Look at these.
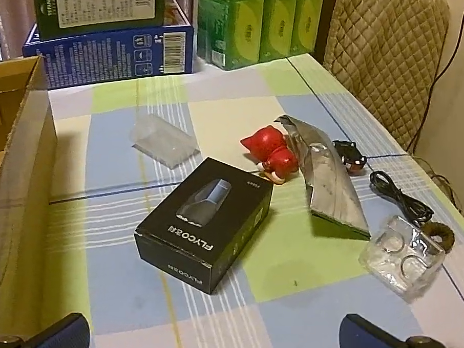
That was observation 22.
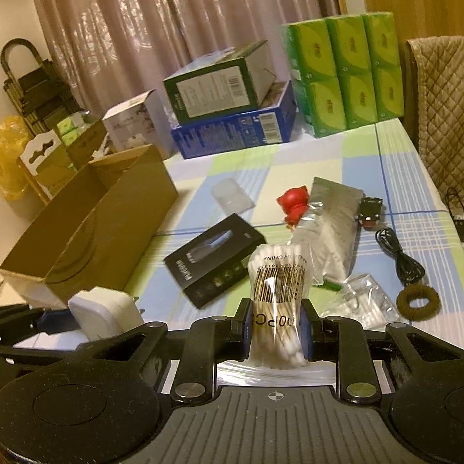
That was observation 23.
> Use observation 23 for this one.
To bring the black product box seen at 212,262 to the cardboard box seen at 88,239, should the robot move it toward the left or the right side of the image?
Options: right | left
left
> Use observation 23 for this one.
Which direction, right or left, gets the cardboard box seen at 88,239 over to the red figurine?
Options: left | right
right
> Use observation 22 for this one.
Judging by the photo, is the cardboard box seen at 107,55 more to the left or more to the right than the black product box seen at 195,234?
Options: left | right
left
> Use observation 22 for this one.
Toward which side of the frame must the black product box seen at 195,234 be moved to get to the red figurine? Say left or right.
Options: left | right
right
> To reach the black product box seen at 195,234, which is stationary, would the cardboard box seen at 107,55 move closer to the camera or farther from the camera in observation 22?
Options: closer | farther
closer
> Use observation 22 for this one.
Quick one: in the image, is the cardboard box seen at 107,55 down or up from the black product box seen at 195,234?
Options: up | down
up
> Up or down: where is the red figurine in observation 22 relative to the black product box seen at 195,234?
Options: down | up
up
